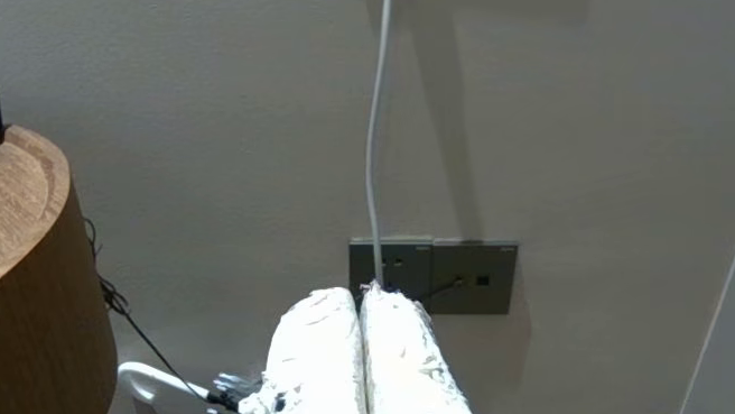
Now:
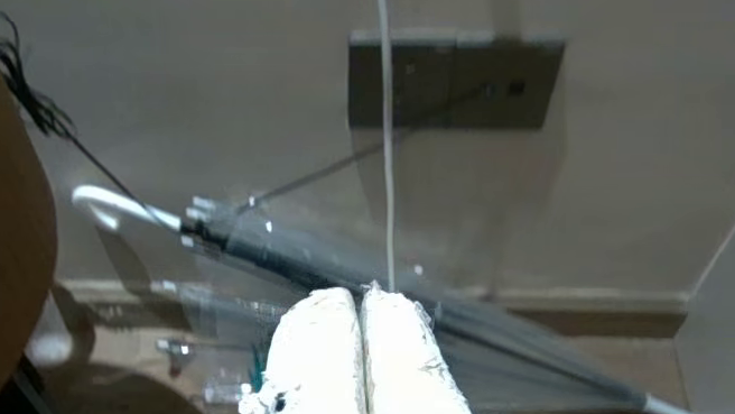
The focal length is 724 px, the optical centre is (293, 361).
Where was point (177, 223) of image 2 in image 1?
[205, 393]
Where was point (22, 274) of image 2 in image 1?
[95, 386]
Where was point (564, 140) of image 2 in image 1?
[528, 323]
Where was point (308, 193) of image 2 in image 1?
hidden
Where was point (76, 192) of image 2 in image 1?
[121, 367]
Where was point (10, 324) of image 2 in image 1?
out of view
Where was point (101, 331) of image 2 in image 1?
out of view
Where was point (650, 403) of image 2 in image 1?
out of view
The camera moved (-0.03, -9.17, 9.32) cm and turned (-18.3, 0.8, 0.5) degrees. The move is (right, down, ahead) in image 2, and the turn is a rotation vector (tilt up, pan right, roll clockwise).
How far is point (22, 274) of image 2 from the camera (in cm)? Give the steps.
Same point in image 1: (95, 386)
Lens distortion: small
Corrected for the turn = (95, 386) rotated by (18.3, -0.8, -0.5) degrees = (75, 151)
Shift in y = 151 − 274 = -123 px
Pixels from centre = 151 − 361 = -210 px
Depth = (focal length × move down − pixels from centre × move ahead) / shift = (724 × (-9.17) − (-210) × 9.32) / (-123) = (-6639.08 − (-1957.2)) / (-123) = -4681.88 / (-123) = 38.1 cm
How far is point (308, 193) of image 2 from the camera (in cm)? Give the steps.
Same point in image 1: hidden, so can't triangulate
Depth ≈ 73.8 cm
